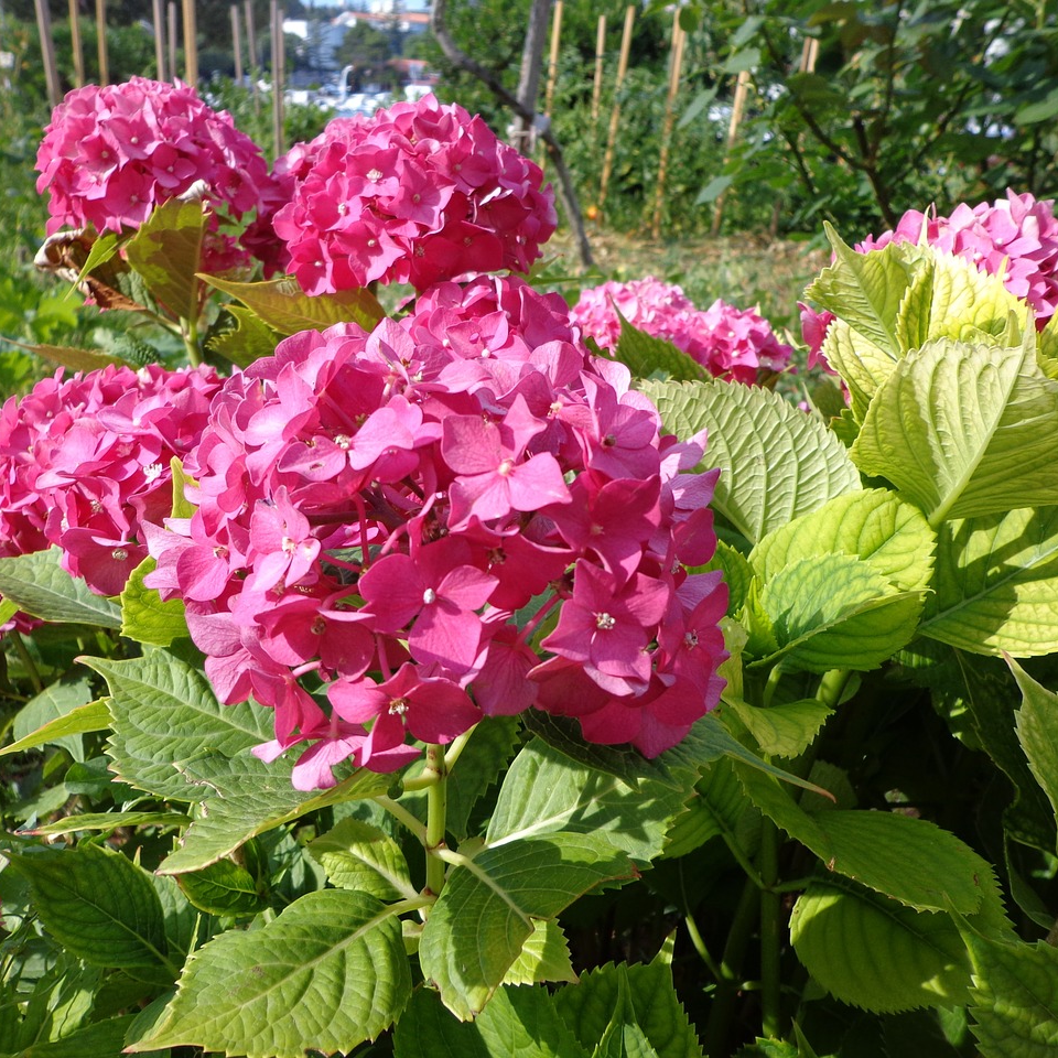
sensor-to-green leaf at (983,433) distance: 43.7cm
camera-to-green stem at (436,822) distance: 43.9cm
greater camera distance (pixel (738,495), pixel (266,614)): pixel (738,495)
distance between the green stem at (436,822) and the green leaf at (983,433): 22.2cm
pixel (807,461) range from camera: 52.4cm
